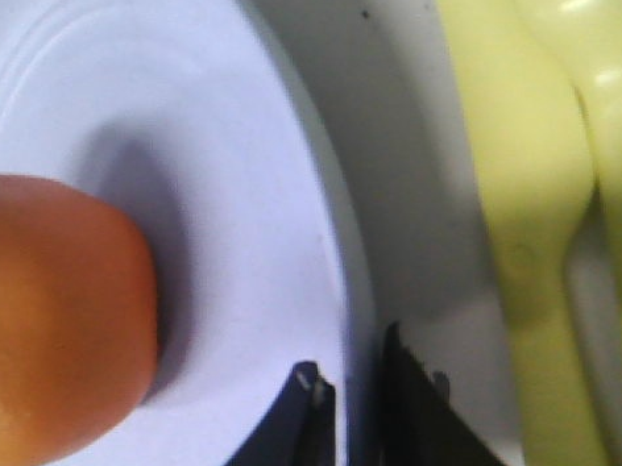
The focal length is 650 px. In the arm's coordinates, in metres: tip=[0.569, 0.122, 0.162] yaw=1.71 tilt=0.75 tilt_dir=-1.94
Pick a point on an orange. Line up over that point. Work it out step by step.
Orange: pixel (40, 281)
Where the gripper would land: (432, 379)
Offset right in the picture ≈ -0.056 m
Offset up in the picture ≈ 0.022 m
Picture right, in the arm's axes = (cos(yaw), sin(yaw)) = (cos(1.71), sin(1.71)) = (-0.139, 0.990)
Picture up, in the arm's axes = (-sin(yaw), cos(yaw)) = (-0.990, -0.139)
Move = offset right × picture right + offset up × picture up = -0.056 × (-0.139, 0.990) + 0.022 × (-0.990, -0.139) = (-0.014, -0.058) m
New position = tip + move = (0.569, 0.122) + (-0.014, -0.058) = (0.555, 0.064) m
Distance to move = √((-0.014)² + (-0.058)²) = 0.060 m
Lined up already (within 0.02 m)? 0.060 ≥ 0.02, so no
